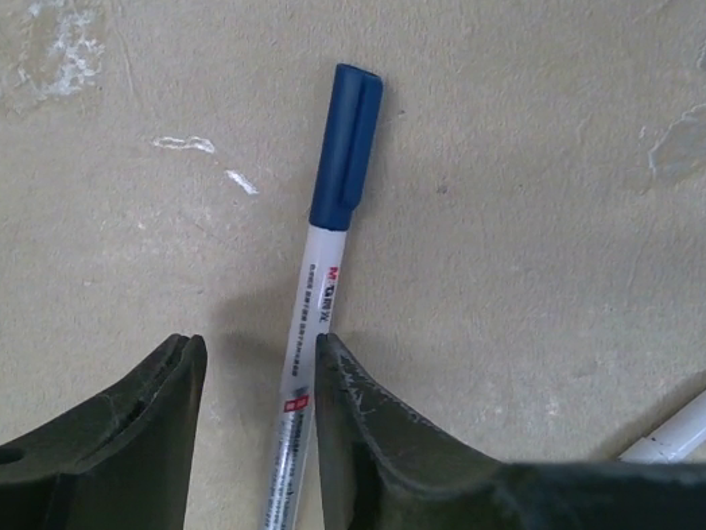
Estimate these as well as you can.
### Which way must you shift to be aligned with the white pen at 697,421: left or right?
right

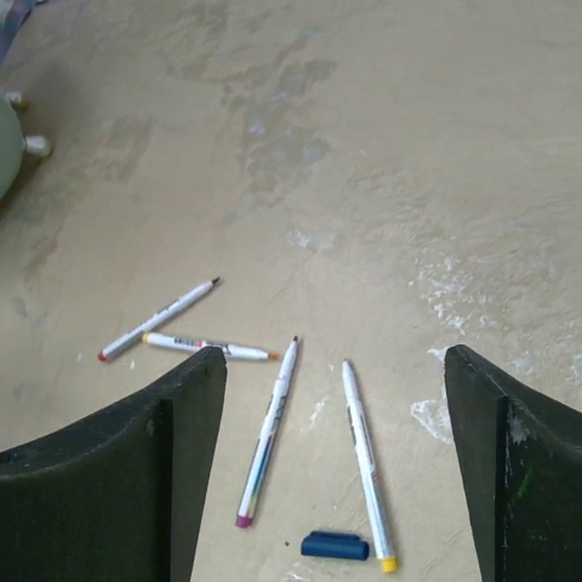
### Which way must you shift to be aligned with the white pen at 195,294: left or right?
left

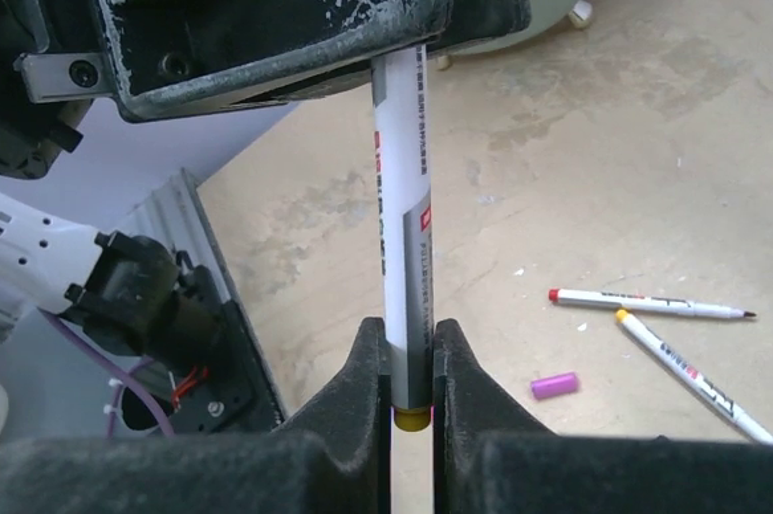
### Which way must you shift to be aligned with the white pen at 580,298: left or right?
right

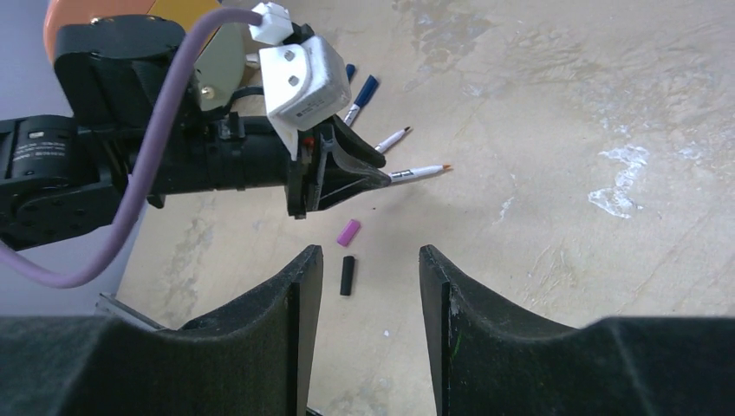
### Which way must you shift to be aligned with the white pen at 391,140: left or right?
right

